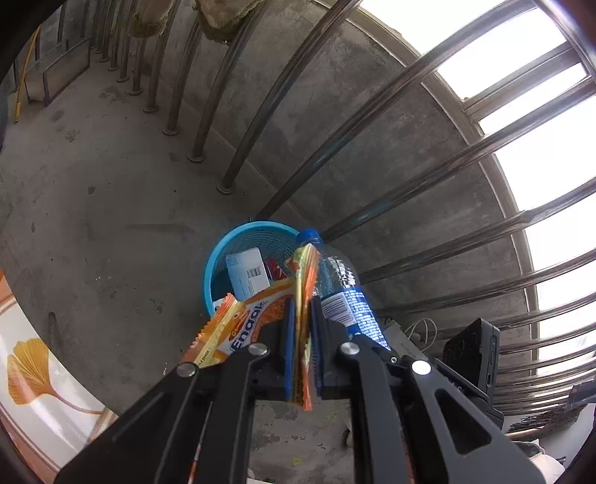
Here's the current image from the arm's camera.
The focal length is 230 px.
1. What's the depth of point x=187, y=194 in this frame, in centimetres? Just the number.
58.8
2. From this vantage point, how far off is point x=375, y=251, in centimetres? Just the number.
64.3
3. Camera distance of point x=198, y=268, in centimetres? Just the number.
55.3
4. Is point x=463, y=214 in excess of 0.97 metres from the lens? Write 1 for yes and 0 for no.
0
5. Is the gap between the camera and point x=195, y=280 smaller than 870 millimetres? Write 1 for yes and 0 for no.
1
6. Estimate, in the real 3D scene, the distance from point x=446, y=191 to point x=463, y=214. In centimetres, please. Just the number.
7.3
